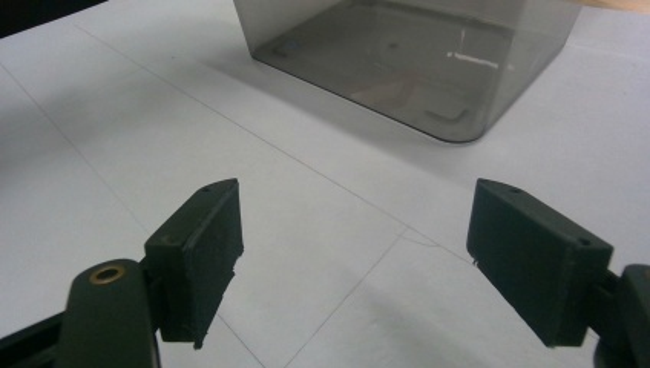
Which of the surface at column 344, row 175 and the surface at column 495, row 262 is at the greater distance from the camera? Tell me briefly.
The surface at column 344, row 175, it's more distant.
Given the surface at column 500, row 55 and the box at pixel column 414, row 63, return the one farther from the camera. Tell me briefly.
It would be the box at pixel column 414, row 63.
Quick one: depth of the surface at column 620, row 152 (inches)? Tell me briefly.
It's roughly 7.4 in from the lens.
